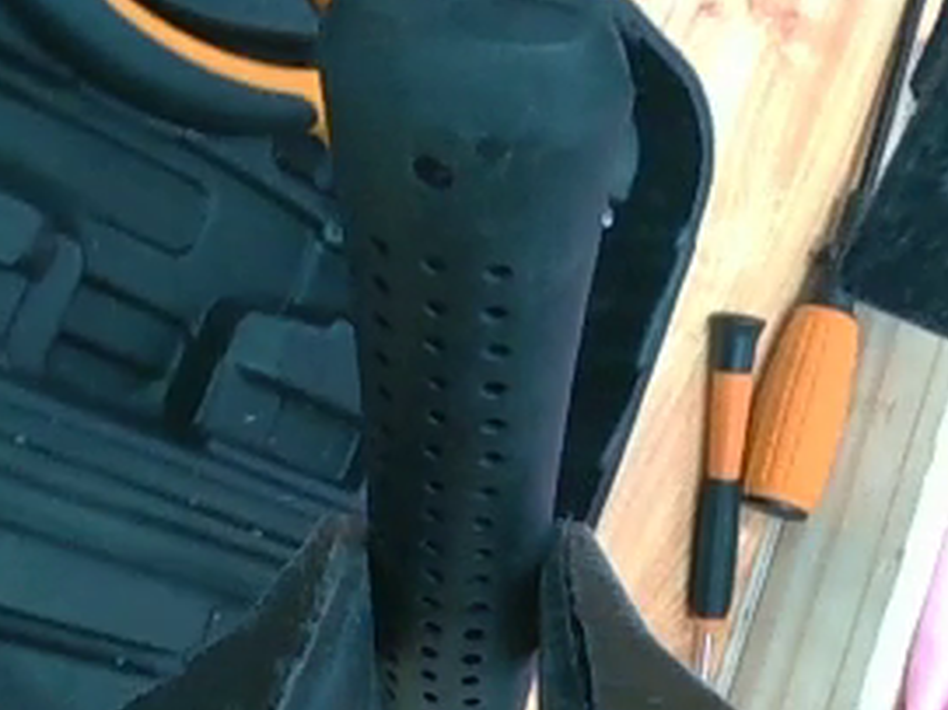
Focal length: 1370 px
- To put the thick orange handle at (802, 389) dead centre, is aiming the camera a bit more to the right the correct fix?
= yes
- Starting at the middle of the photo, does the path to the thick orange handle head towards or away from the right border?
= towards
